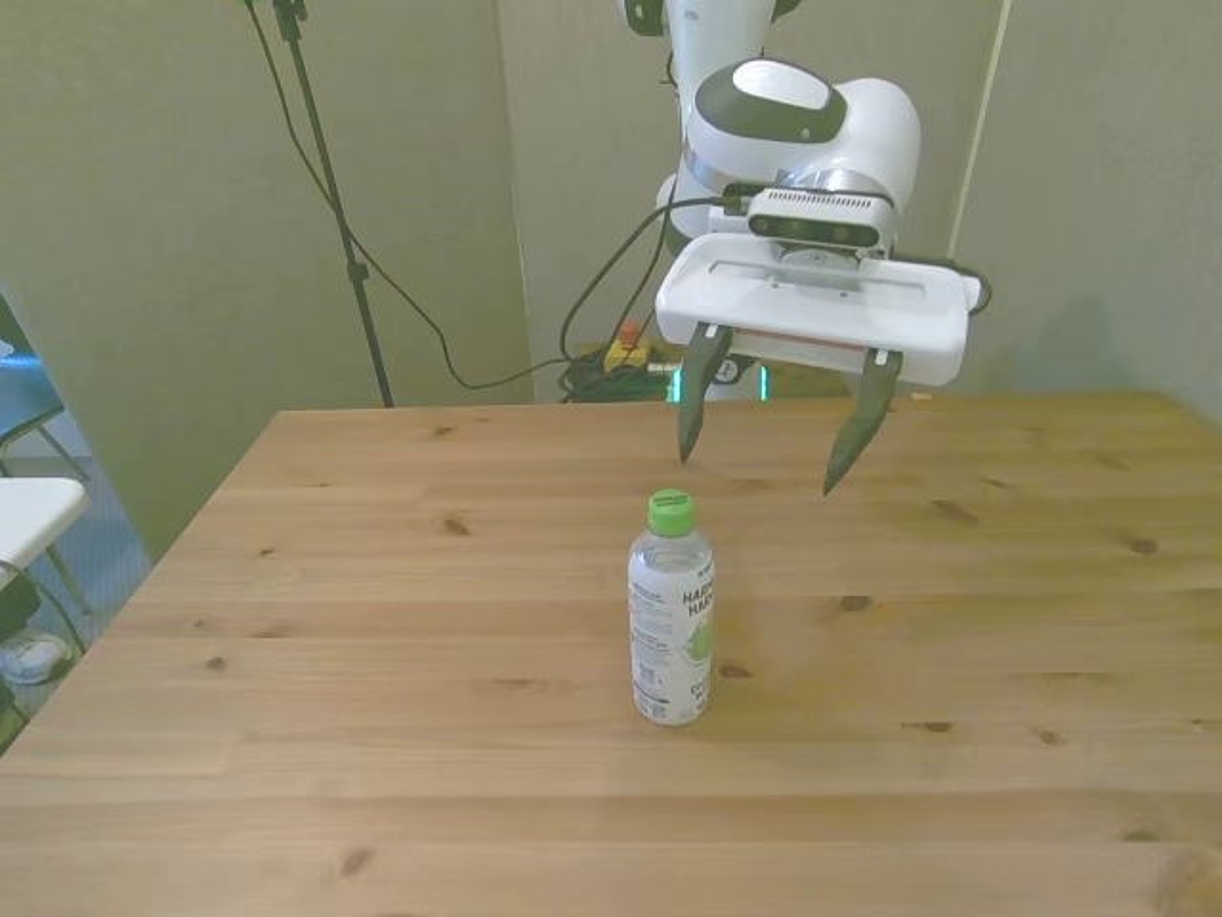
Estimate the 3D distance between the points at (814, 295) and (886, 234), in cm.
7.0
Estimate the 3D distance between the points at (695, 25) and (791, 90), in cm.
20.5
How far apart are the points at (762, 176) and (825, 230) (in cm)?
8.1
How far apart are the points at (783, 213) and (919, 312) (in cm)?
11.5
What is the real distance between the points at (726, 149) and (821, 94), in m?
0.07
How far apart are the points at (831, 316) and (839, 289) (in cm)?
2.7
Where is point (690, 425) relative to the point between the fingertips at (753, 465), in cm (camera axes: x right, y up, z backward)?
-3.6, 2.5, -1.2
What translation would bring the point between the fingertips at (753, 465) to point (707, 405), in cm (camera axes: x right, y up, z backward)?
-2.4, 3.7, -2.9
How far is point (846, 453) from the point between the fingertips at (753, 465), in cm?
5.4
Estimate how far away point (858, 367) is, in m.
0.46
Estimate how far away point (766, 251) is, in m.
0.51
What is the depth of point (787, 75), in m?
0.53
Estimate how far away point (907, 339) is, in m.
0.46
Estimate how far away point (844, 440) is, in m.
0.43
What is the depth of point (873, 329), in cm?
46.5
